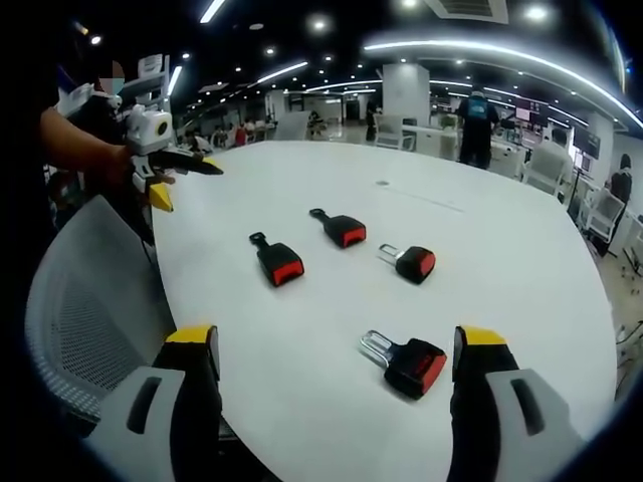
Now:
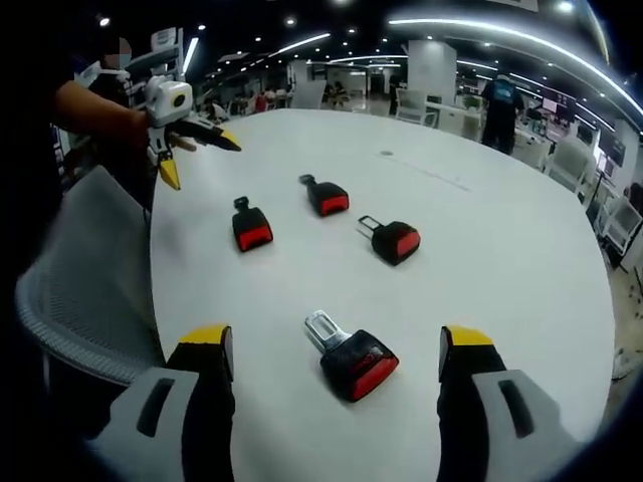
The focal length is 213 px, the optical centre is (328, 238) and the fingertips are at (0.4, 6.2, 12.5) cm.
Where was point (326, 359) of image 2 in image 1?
[390, 368]
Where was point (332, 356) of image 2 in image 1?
[395, 364]
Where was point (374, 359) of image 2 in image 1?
[430, 359]
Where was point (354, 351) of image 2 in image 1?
[413, 356]
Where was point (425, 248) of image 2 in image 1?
[440, 267]
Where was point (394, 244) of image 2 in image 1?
[418, 266]
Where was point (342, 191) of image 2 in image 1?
[358, 223]
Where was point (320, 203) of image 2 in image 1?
[341, 236]
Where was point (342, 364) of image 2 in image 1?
[406, 368]
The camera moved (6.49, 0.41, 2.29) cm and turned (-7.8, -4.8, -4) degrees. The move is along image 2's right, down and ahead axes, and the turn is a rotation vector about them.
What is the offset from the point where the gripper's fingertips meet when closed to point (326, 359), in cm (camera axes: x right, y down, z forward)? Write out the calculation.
Same point in image 1: (390, 368)
Lens distortion: too large to triangulate
Estimated depth ≈ 14.8 cm
Right of the camera ≈ -0.2 cm
Down from the camera ≈ 9.5 cm
Offset = (right, down, depth) - fingertips = (-0.2, 9.5, 14.8) - (0.4, 6.2, 12.5) = (-0.6, 3.3, 2.3) cm
Between the fingers? no
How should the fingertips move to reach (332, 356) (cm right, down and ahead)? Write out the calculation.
Same point in image 1: (395, 364)
Lens distortion: too large to triangulate
Estimated depth ≈ 14.7 cm
Right of the camera ≈ 0.3 cm
Down from the camera ≈ 9.2 cm
Offset = (right, down, depth) - fingertips = (0.3, 9.2, 14.7) - (0.4, 6.2, 12.5) = (-0.1, 3.0, 2.2) cm
Between the fingers? no
